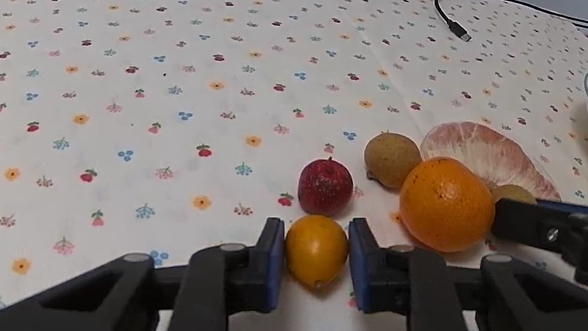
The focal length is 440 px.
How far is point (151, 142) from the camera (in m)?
0.202
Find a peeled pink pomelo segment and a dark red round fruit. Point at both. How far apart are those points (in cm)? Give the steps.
Peeled pink pomelo segment: at (483, 149), depth ≈ 23.2 cm
Dark red round fruit: at (325, 187), depth ≈ 18.4 cm
Difference in the image plane ≈ 8.9 cm
Depth difference = 23.2 − 18.4 = 4.8 cm
Distance = √(difference in the image plane² + depth difference²) = √(8.9² + 4.8²) = 10.1 cm
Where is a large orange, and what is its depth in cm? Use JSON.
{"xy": [447, 208], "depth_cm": 17.1}
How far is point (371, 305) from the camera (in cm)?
10.4
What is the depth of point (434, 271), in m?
0.093
